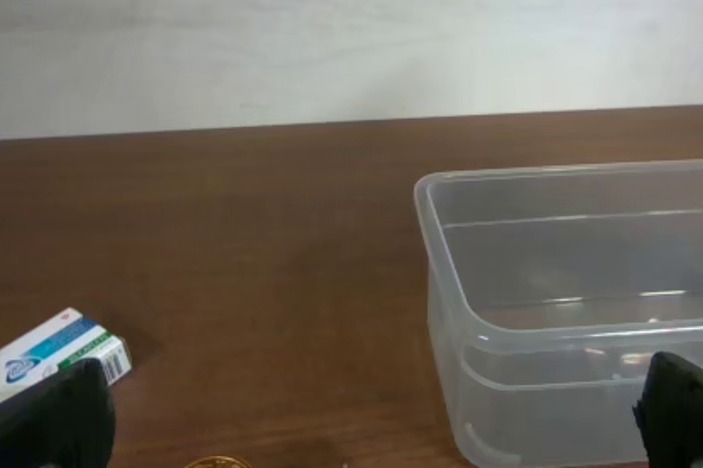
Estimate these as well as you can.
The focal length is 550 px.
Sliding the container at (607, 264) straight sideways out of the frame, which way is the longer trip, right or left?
left

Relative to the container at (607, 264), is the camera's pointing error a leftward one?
yes

